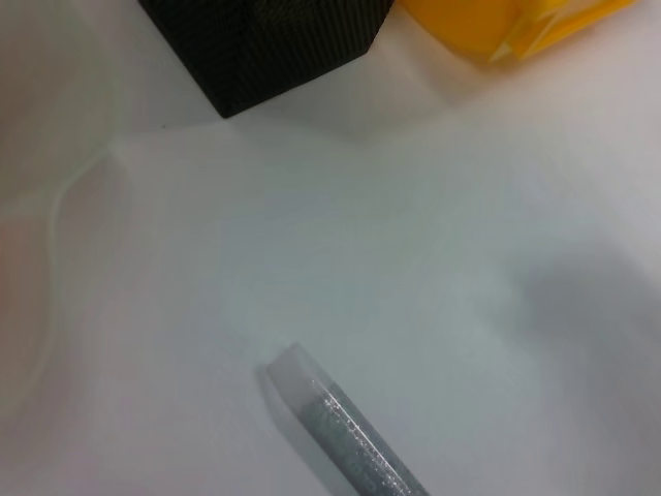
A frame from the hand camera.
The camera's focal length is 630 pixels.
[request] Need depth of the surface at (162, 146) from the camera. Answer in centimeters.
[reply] I'd say 21.8 centimeters.
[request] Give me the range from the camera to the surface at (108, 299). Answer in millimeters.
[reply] About 195 millimeters from the camera.
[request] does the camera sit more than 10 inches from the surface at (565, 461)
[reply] Nope.
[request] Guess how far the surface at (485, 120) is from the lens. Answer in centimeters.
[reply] Depth: 26.0 centimeters.
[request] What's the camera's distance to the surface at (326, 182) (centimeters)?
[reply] 23.0 centimeters, roughly.
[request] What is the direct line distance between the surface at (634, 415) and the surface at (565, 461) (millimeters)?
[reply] approx 35 millimeters
